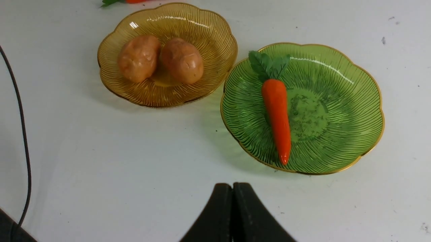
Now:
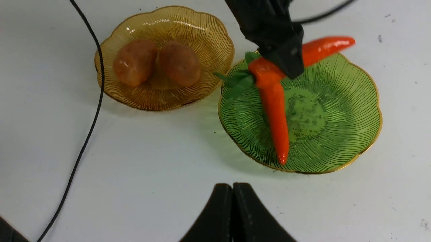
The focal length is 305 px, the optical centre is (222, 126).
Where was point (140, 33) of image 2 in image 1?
[143, 29]
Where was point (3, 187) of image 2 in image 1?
[3, 180]
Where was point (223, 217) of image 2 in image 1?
on the gripper
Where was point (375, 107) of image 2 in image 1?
[378, 109]
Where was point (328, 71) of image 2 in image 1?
[331, 72]
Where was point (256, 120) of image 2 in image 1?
[258, 119]
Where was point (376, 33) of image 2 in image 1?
[380, 35]
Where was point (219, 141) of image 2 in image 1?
[221, 139]
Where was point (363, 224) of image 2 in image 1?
[363, 226]
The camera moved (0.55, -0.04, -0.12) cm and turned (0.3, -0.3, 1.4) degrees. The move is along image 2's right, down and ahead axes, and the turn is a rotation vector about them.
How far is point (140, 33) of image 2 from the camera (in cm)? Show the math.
In image 1: (143, 29)
Lens distortion: small
Corrected for the turn = (143, 29) rotated by (-0.3, 0.3, -1.4) degrees = (143, 33)
Disparity in x = 143 − 140 = 3 px, too small to triangulate
Depth by eye ≈ 61.0 cm
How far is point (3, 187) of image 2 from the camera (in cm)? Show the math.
In image 1: (3, 180)
Lens distortion: small
Corrected for the turn = (3, 180) rotated by (-0.3, 0.3, -1.4) degrees = (7, 187)
Disparity in x = 7 − 3 = 4 px, too small to triangulate
Depth by eye ≈ 48.4 cm
